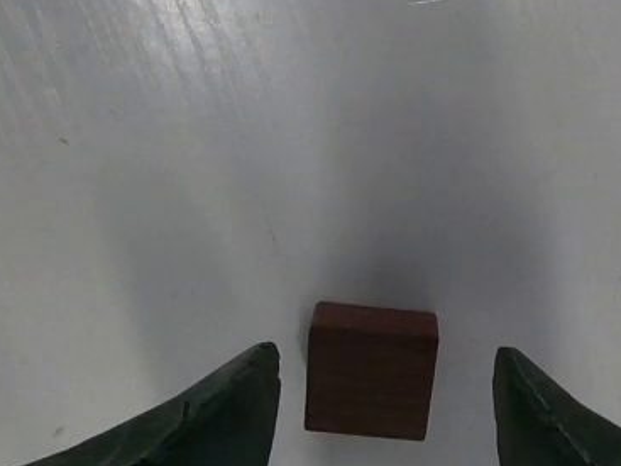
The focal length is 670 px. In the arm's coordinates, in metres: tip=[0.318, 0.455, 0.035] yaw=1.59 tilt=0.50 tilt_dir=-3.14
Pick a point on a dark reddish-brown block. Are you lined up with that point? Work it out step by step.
Dark reddish-brown block: at (369, 353)
Spot straight below the gripper: (384, 350)
Offset right in the picture ≈ -0.004 m
Offset up in the picture ≈ -0.001 m
Picture right, in the arm's axes = (cos(yaw), sin(yaw)) = (cos(1.59), sin(1.59)) = (-0.019, 1.000)
Picture up, in the arm's axes = (-sin(yaw), cos(yaw)) = (-1.000, -0.019)
Move = offset right × picture right + offset up × picture up = -0.004 × (-0.019, 1.000) + (-0.001) × (-1.000, -0.019) = (0.001, -0.004) m
Target = tip + move = (0.318, 0.455) + (0.001, -0.004) = (0.319, 0.451) m
Length of the move = √(0.001² + (-0.004)²) = 0.004 m
Lined up (within 0.02 m)? 0.004 < 0.02, so yes
